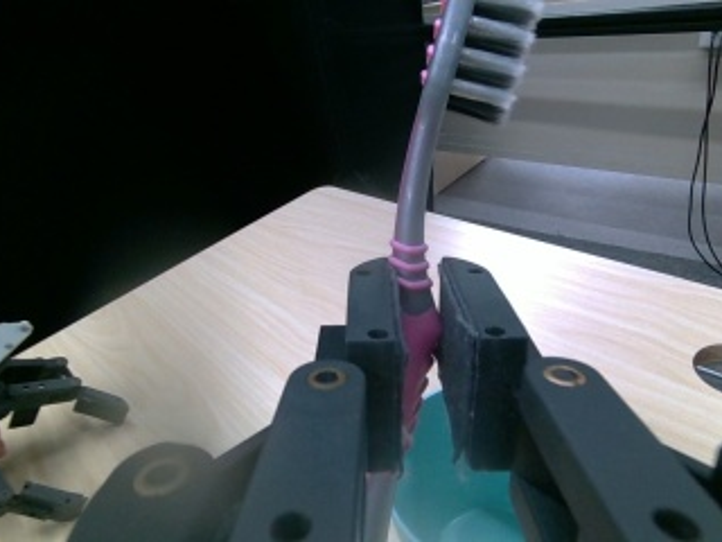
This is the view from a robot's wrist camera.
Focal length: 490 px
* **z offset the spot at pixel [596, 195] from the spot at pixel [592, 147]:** 0.3 m
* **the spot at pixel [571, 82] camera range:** 1.3 m
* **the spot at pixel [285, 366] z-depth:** 0.4 m
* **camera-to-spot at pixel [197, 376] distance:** 0.4 m
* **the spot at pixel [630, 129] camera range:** 1.3 m
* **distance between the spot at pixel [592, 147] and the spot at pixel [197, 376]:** 1.3 m
